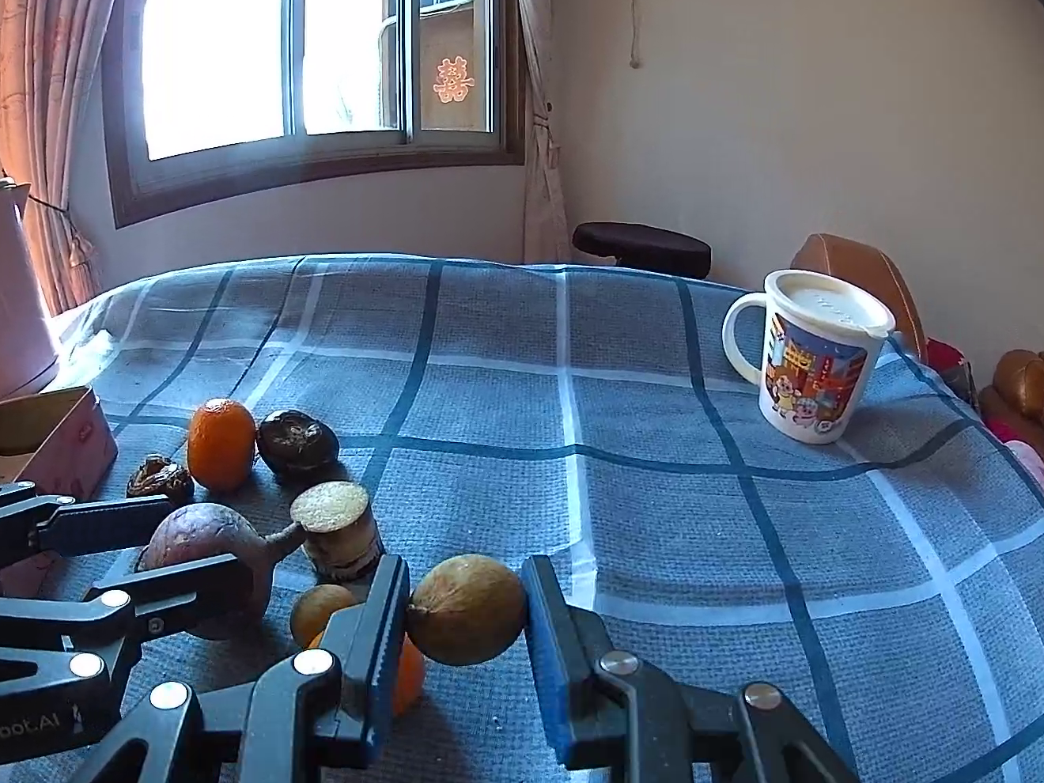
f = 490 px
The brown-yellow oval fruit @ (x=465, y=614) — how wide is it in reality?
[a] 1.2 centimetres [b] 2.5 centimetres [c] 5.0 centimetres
[b]
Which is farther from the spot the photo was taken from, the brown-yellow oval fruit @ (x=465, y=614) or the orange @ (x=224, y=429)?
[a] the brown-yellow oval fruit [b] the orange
[b]
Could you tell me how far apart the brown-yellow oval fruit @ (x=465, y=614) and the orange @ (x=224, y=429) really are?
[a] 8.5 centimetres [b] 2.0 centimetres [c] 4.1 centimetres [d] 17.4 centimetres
[d]
